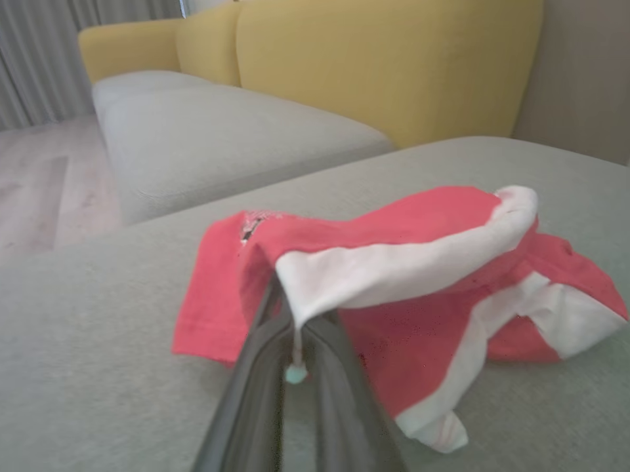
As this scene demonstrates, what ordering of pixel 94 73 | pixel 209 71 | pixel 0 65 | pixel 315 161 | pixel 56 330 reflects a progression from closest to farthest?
pixel 56 330, pixel 315 161, pixel 209 71, pixel 94 73, pixel 0 65

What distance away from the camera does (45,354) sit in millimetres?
180

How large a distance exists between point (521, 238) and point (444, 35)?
60.9cm

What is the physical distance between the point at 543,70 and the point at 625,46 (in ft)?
0.491

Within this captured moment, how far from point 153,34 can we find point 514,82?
2454mm

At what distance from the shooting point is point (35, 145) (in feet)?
6.973

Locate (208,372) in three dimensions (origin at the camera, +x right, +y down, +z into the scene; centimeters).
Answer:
(-5.9, 7.6, 17.0)

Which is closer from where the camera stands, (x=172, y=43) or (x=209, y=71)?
(x=209, y=71)

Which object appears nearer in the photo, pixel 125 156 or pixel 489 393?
pixel 489 393

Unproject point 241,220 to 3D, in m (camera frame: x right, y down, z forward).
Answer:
(-0.044, -0.009, 0.190)

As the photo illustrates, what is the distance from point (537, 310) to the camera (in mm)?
165

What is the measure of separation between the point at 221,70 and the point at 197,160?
1.266 m

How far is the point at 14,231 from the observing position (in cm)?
110.2

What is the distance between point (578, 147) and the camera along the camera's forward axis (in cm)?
74.1

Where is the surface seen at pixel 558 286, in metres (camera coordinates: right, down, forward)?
(0.127, 0.027, 0.170)

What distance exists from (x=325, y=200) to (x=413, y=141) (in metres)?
0.478

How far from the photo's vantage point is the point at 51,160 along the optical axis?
179.8 centimetres

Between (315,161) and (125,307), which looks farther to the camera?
(315,161)

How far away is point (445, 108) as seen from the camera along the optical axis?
680mm

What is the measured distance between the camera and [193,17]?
74.14 inches

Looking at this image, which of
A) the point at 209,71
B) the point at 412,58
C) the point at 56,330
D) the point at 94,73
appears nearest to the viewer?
the point at 56,330

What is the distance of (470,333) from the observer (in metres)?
0.161

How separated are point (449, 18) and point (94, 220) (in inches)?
49.38
